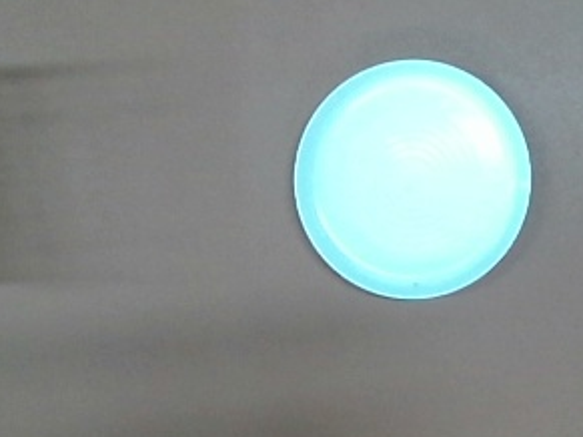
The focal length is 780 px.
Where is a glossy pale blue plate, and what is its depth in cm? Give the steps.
Pixel: (413, 171)
Opposite edges: (412, 61), (412, 297)
Apparent span = 297 - 61 = 236 px
True span ≈ 18.6 cm
Depth = focal length * true span / apparent span = 780 * 18.6 / 236 = 61.5 cm
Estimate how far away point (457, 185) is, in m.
0.62
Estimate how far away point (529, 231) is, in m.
0.63
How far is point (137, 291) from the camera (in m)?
0.65
